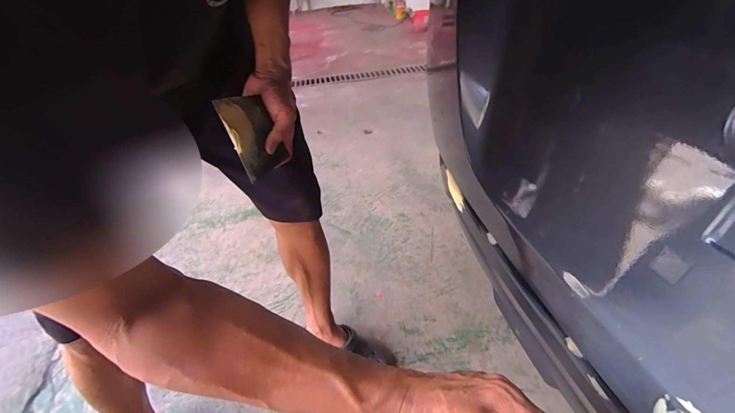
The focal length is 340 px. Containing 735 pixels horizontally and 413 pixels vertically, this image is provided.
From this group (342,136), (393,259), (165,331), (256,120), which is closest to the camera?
(165,331)

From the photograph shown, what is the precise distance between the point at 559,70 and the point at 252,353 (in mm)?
329

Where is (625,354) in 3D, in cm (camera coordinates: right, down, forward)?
(16.7, 9.6, 22.1)

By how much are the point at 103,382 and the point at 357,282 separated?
655mm

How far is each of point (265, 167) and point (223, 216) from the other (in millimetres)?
1035

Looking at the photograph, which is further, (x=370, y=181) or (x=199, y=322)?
(x=370, y=181)

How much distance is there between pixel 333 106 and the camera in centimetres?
236.6

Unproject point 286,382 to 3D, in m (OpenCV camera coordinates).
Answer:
(-0.062, 0.135, 0.261)

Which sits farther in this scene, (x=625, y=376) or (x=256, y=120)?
(x=256, y=120)

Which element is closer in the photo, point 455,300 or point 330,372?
point 330,372

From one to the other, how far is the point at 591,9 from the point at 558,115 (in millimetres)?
75

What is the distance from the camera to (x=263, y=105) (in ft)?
1.694

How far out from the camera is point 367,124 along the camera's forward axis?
2.070 metres

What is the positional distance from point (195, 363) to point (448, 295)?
0.846m

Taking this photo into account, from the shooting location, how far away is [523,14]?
301 millimetres

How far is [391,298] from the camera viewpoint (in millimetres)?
1008

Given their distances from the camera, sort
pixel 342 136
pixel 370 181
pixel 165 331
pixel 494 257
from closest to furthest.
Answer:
1. pixel 165 331
2. pixel 494 257
3. pixel 370 181
4. pixel 342 136

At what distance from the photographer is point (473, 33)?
0.350 m

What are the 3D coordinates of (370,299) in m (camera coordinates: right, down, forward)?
(0.010, 0.275, 1.011)

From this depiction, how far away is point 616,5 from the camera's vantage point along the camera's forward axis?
0.226 m

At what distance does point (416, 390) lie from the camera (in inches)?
10.34

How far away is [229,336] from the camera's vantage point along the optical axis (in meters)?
0.264

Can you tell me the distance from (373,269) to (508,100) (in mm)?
851
